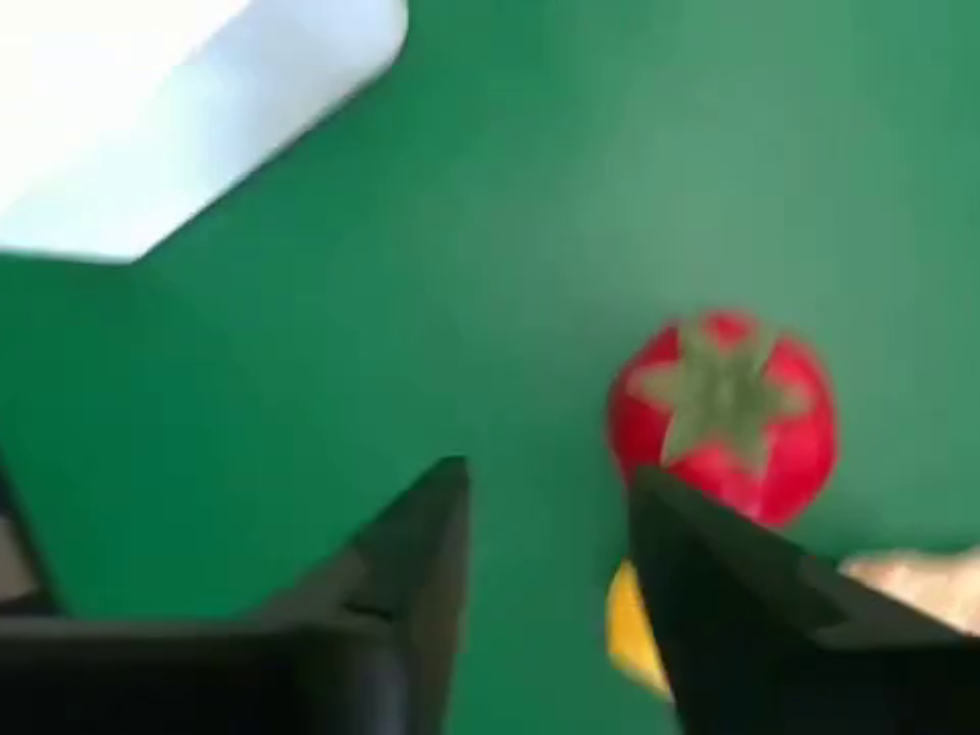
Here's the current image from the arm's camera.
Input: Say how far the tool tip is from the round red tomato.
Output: It measures 9 cm.
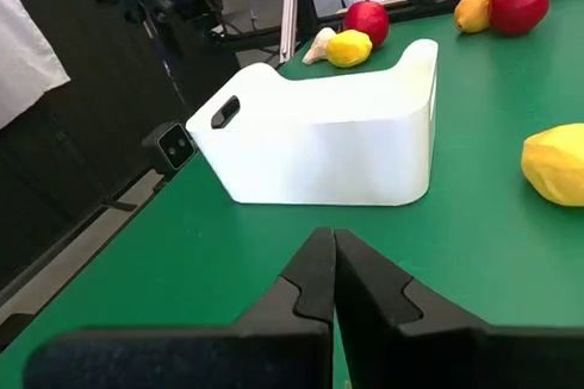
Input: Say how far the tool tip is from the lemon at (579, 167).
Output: It measures 19 cm.
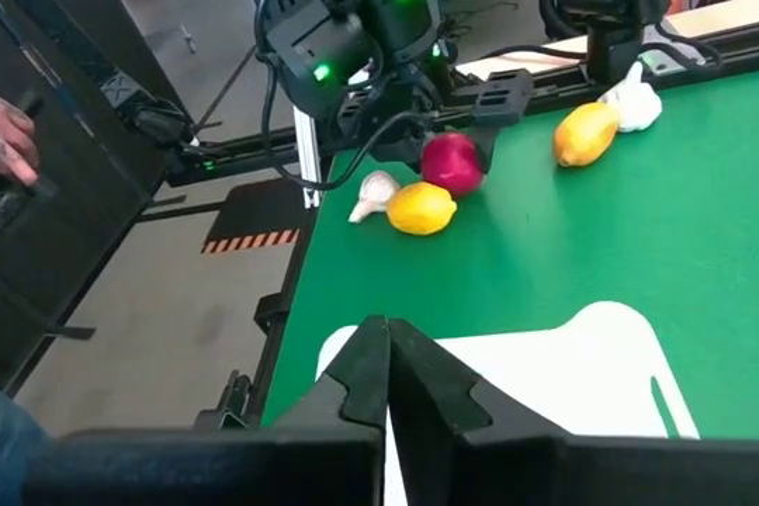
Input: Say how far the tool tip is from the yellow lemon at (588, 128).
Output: It measures 43 cm.
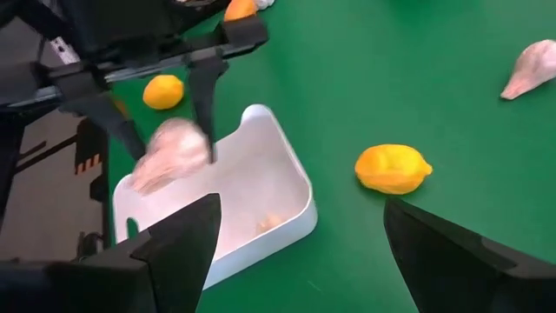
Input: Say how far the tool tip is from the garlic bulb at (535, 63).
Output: It measures 32 cm.
